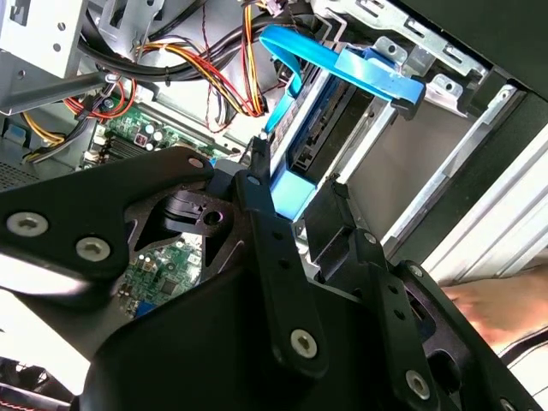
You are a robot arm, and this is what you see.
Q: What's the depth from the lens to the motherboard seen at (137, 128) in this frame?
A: 0.327 meters
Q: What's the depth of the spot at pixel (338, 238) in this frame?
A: 0.127 meters
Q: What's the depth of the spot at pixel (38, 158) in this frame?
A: 0.329 meters
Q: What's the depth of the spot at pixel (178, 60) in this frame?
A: 0.278 meters
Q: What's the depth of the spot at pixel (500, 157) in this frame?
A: 0.174 meters
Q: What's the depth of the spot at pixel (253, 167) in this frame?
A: 0.131 meters
